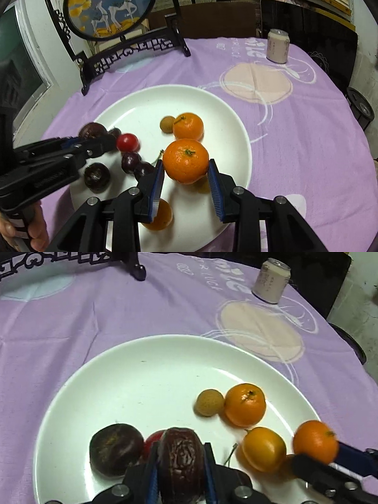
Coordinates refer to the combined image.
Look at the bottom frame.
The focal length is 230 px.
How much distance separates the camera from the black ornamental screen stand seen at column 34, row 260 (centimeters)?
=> 27.7 centimeters.
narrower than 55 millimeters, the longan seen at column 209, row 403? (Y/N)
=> Y
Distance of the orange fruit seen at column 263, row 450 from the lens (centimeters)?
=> 16.7 centimeters.
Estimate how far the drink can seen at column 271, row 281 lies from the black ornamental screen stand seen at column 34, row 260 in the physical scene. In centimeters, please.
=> 45.2 centimeters or so.
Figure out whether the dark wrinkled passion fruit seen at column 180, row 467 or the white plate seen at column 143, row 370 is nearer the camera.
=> The dark wrinkled passion fruit is nearer the lens.
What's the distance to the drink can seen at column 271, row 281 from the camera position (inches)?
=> About 15.6 inches from the camera.
